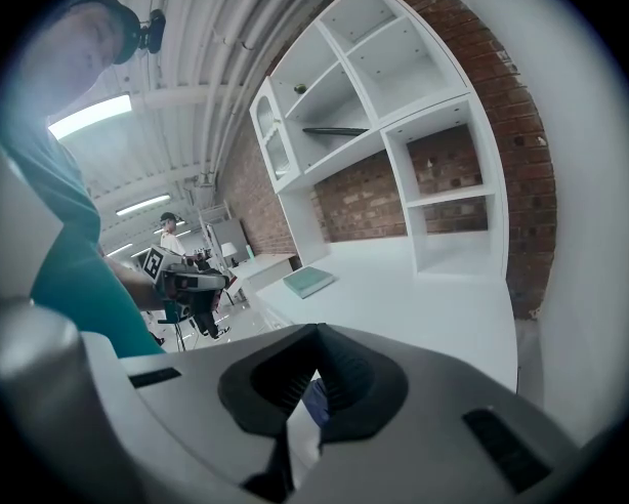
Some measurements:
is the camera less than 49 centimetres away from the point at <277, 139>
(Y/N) N.
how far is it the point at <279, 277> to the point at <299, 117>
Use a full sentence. As the crow flies, the point at <279, 277> to the point at <299, 117> is 134.3 centimetres.
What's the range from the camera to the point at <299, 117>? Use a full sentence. Along the camera's viewing axis, the point at <299, 117> is 64.5 centimetres out.
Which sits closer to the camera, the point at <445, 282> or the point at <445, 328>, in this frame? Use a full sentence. Between the point at <445, 282> and the point at <445, 328>, the one closer to the camera is the point at <445, 328>.
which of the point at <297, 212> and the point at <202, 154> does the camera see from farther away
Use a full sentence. Comparing the point at <297, 212> with the point at <202, 154>, the object at greater depth is the point at <202, 154>.
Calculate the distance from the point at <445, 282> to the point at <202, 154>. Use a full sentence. As the crow flies, the point at <445, 282> to the point at <202, 154> is 296.0 centimetres.
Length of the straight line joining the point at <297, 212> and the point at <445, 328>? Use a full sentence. The estimated distance from the point at <445, 328> to the point at <297, 212> is 95.0 centimetres.
